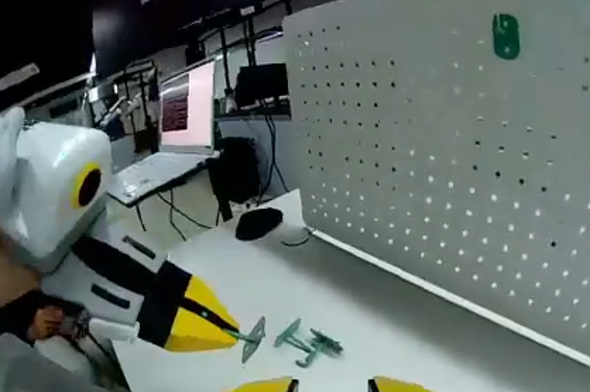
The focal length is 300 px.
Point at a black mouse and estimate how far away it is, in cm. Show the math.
Position in the image: (256, 223)
Opposite edges: (237, 224), (278, 224)
Span in the image = 278 − 237 = 41 px
Physical span ≈ 8.1 cm
Distance from the camera = focal length × physical span / span in the image = 300 × 8.1 / 41 = 59.3 cm
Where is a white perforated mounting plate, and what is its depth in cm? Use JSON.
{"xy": [569, 185], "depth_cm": 20.5}
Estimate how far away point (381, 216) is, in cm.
40.1
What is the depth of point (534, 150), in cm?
22.0
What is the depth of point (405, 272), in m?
0.42
